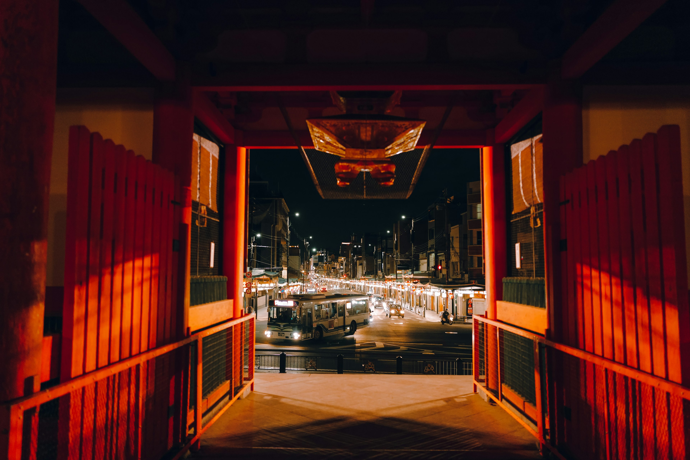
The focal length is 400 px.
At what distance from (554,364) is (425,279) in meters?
44.6

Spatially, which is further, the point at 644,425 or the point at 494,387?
the point at 494,387

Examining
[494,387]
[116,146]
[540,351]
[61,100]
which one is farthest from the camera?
[494,387]

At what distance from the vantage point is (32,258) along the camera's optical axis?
294 centimetres

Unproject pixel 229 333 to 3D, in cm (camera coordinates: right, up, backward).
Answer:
(-206, -185, -717)

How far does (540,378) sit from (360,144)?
13.2 ft

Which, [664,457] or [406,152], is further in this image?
[406,152]

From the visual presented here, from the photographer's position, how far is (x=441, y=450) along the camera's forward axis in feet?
16.3

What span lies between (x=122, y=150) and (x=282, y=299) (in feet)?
65.5

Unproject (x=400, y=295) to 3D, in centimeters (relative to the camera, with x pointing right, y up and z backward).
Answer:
(778, -908, -5594)

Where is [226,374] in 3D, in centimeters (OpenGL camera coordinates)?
(-201, -245, -682)

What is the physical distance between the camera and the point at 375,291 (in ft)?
262

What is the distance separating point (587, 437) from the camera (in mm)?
4078

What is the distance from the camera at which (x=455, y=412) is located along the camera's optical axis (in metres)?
6.36

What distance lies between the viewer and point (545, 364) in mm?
5109

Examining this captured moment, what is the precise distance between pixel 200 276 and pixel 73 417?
11.1ft

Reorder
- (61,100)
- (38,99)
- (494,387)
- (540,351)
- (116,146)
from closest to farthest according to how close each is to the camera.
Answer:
(38,99) → (116,146) → (540,351) → (61,100) → (494,387)

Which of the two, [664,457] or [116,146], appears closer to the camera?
[664,457]

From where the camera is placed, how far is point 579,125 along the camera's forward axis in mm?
5277

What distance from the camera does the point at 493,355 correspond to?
702 centimetres

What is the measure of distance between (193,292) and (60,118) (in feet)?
10.1

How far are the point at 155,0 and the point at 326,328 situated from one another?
67.9ft

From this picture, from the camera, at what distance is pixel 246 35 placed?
18.2 ft
